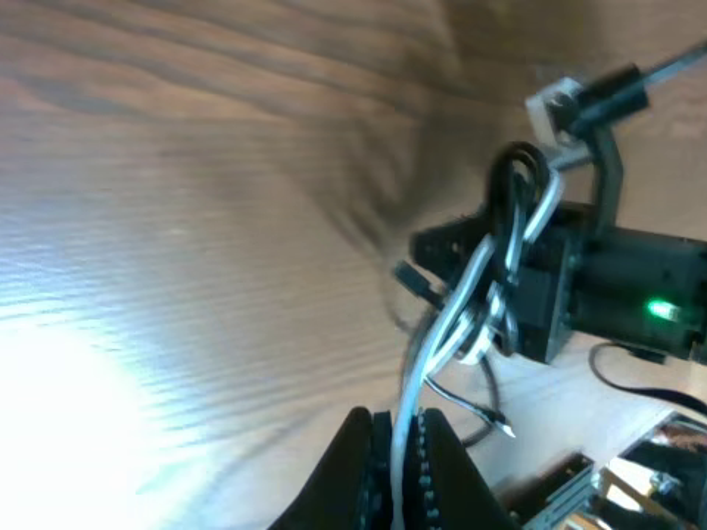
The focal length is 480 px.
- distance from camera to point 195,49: 22 centimeters
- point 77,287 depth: 22 centimeters
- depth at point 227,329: 26 centimeters
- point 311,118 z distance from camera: 26 centimeters
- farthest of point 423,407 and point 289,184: point 423,407
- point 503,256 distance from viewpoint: 20 centimeters
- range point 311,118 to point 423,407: 23 centimeters
